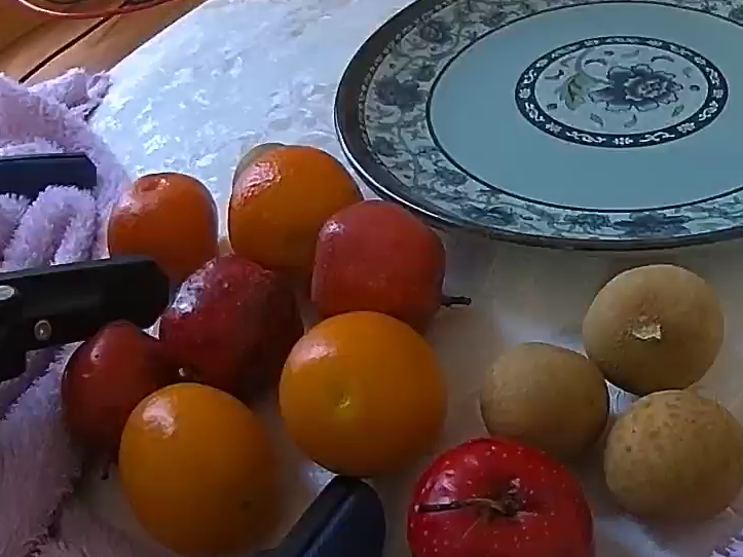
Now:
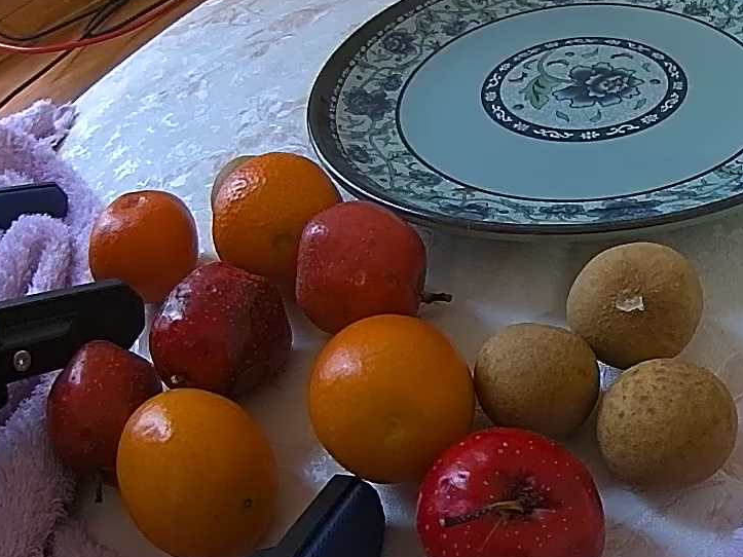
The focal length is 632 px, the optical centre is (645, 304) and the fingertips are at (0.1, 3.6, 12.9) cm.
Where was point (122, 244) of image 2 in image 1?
[140, 227]
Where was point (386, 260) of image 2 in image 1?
[406, 264]
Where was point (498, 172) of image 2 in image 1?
[526, 175]
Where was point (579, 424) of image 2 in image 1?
[584, 451]
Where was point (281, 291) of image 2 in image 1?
[295, 289]
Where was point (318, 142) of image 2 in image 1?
[344, 133]
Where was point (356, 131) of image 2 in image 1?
[384, 122]
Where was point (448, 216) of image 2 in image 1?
[470, 221]
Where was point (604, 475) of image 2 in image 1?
[607, 503]
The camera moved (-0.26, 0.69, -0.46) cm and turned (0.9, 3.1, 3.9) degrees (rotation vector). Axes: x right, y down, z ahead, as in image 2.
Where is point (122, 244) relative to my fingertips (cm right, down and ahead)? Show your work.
In image 1: (140, 227)
Lens distortion: too large to triangulate
Estimated depth ≈ 12.3 cm
Right of the camera ≈ -13.7 cm
Down from the camera ≈ -1.6 cm
Offset = (right, down, depth) - fingertips = (-13.7, -1.6, 12.3) - (0.1, 3.6, 12.9) = (-13.8, -5.2, -0.6) cm
Between the fingers? no
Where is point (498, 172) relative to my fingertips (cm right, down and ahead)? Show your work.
In image 1: (526, 175)
Lens distortion: too large to triangulate
Estimated depth ≈ 16.8 cm
Right of the camera ≈ -4.0 cm
Down from the camera ≈ -3.7 cm
Offset = (right, down, depth) - fingertips = (-4.0, -3.7, 16.8) - (0.1, 3.6, 12.9) = (-4.1, -7.3, 3.9) cm
Between the fingers? no
